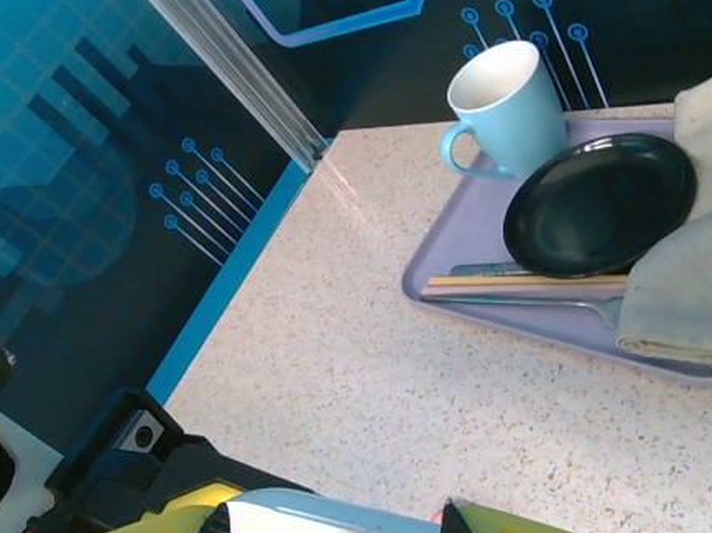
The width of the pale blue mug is nine centimetres.
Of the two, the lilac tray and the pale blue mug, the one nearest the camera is the pale blue mug.
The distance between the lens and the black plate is fifty-one centimetres.
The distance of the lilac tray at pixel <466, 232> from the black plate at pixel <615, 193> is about fourteen centimetres.
